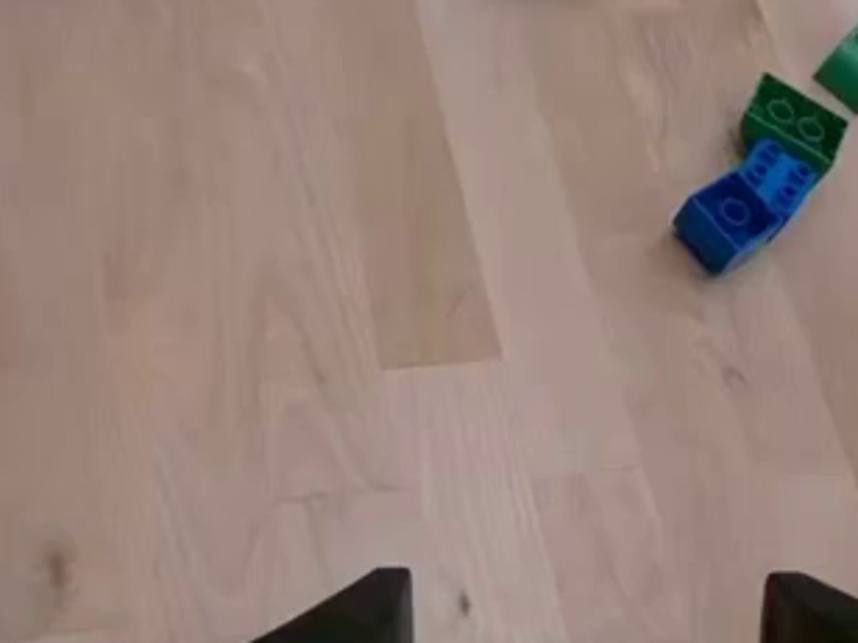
Tell me how wide the blue block at <728, 221> is.
=> 39 millimeters or so.
i need the depth for the green block at <784, 118>
=> It's 417 millimeters away.
